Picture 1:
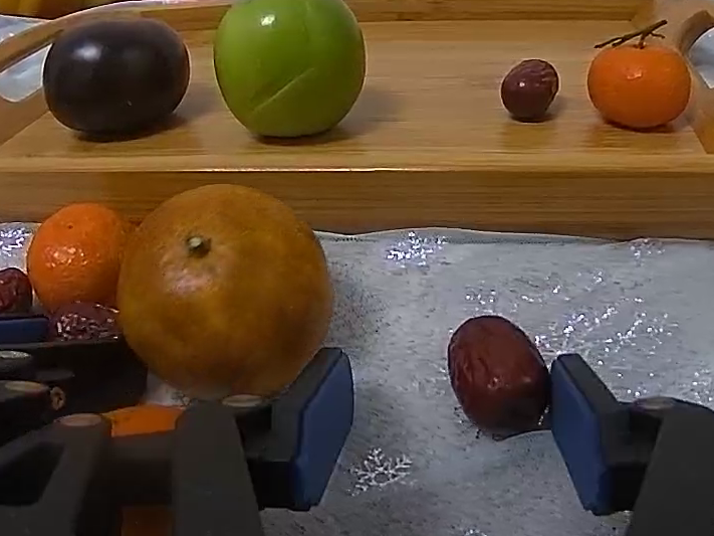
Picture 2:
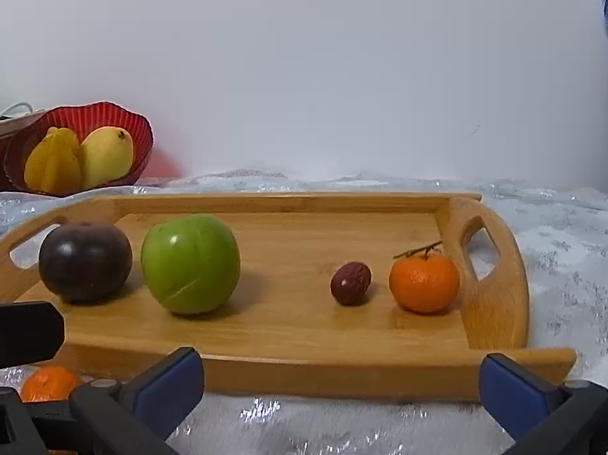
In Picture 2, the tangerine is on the right.
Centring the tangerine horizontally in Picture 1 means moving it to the left.
